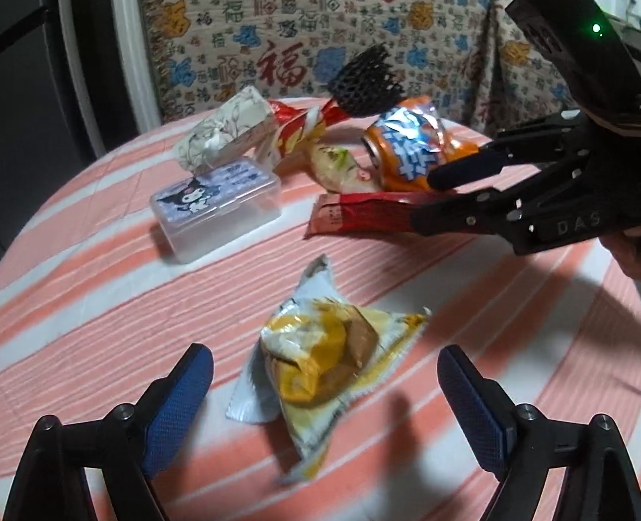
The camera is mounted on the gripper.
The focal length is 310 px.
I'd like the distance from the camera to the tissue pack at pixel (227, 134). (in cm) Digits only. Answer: 21.1
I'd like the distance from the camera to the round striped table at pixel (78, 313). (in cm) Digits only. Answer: 17.2
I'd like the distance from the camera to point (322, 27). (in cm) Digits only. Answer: 57.3
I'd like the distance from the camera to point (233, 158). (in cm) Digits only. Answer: 22.3
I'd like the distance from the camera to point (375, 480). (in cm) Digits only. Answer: 11.2
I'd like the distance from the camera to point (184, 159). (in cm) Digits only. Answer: 21.4
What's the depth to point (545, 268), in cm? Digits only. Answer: 20.2
